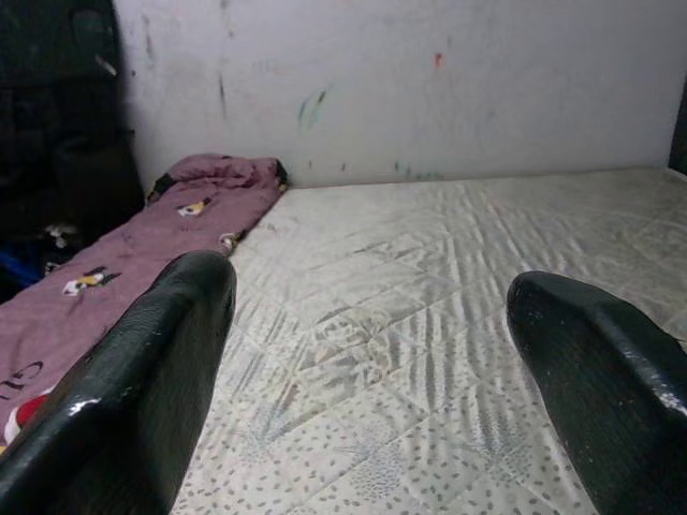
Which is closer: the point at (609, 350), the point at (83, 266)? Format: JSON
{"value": "point at (609, 350)"}
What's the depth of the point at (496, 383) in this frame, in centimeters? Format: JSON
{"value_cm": 61.3}
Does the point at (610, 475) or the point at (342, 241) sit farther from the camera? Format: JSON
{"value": "point at (342, 241)"}
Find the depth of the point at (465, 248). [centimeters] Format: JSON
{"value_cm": 101.0}
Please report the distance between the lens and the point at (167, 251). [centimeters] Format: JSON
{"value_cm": 110.9}
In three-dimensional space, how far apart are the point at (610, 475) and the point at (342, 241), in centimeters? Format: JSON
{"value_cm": 104.6}
